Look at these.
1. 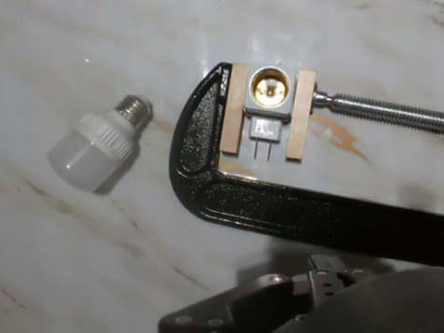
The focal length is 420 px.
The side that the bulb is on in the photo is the left.
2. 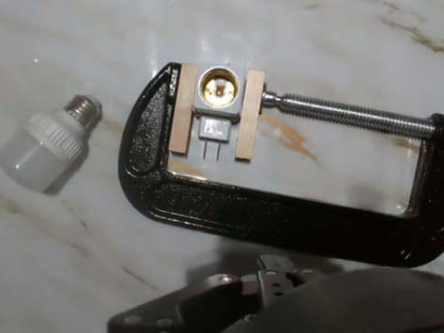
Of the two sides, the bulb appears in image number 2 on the left.
